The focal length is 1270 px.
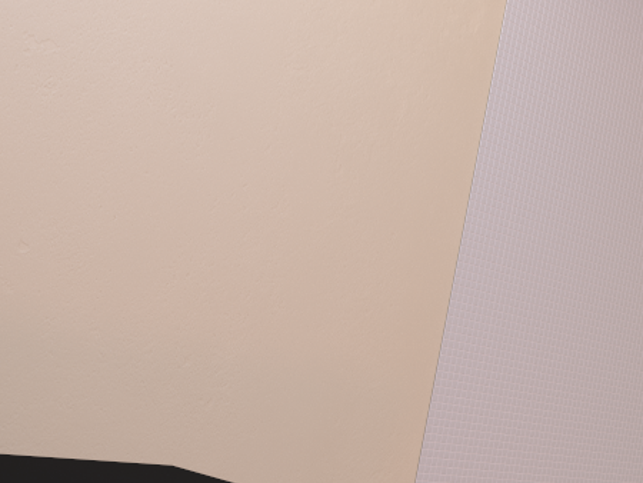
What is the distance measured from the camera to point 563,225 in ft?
10.4

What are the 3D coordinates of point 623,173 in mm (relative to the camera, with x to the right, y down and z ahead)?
(796, -179, 3372)

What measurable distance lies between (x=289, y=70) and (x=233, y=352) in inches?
21.9

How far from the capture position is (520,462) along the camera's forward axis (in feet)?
10.3

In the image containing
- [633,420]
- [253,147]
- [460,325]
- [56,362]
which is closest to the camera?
[56,362]

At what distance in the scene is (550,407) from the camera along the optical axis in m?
3.20

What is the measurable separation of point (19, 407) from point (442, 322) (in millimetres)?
1110

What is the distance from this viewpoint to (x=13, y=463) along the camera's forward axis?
5.25 feet

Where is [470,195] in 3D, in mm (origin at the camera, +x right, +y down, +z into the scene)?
(339, -106, 2898)

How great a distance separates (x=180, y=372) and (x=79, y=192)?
405mm

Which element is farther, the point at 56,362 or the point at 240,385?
the point at 240,385

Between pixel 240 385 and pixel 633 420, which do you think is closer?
pixel 240 385

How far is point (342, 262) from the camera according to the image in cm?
260

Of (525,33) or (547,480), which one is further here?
(547,480)

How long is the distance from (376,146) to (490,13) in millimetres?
497

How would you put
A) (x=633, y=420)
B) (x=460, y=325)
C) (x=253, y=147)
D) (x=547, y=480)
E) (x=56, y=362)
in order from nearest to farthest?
(x=56, y=362) < (x=253, y=147) < (x=460, y=325) < (x=547, y=480) < (x=633, y=420)

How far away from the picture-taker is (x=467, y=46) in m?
2.86

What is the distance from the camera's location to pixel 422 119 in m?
2.76

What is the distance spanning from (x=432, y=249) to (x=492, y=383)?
41 cm

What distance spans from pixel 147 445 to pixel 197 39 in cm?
74

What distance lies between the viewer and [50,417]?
211 cm

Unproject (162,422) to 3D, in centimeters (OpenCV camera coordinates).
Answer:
(-29, 33, 229)

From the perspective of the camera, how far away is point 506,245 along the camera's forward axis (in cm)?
301
